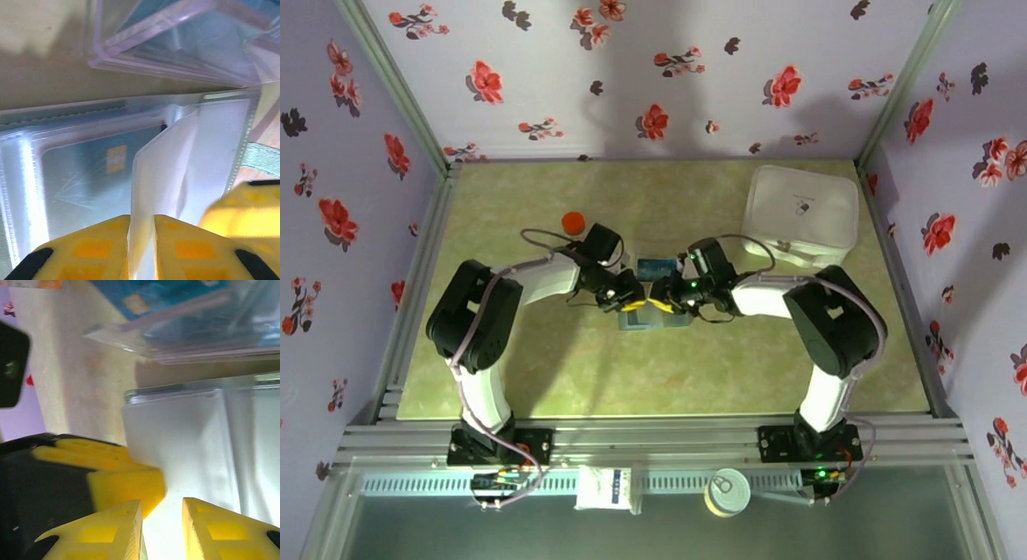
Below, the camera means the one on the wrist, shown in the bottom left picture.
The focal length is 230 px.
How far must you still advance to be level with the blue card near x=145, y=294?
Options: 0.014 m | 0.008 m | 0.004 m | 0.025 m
0.025 m
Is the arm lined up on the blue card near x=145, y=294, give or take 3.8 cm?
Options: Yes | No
No
